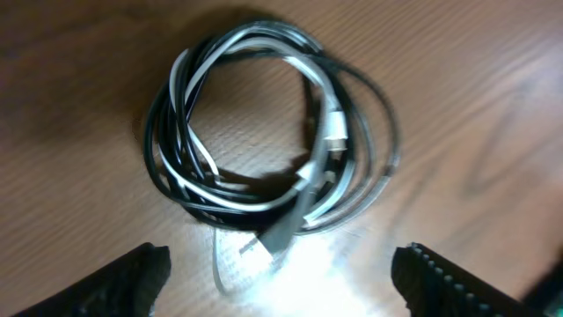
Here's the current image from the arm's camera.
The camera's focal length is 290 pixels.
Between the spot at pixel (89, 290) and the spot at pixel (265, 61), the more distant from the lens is the spot at pixel (265, 61).
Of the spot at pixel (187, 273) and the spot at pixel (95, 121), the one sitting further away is the spot at pixel (187, 273).
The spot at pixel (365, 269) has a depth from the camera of 21.7 cm.
